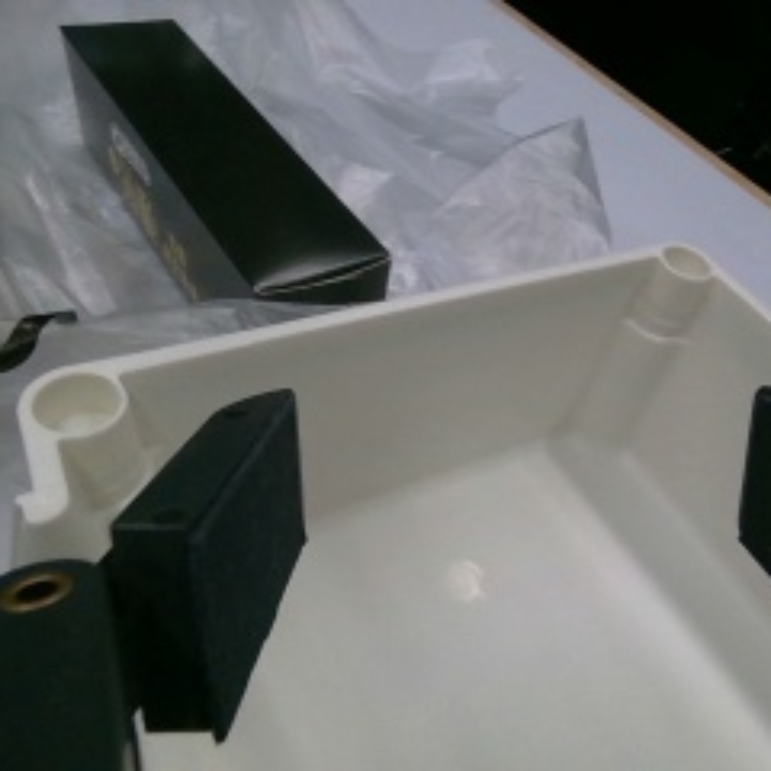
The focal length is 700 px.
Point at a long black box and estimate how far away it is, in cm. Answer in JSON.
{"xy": [255, 232], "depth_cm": 22.2}
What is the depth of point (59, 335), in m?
0.156
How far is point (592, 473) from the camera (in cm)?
25.6
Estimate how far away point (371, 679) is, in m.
0.189
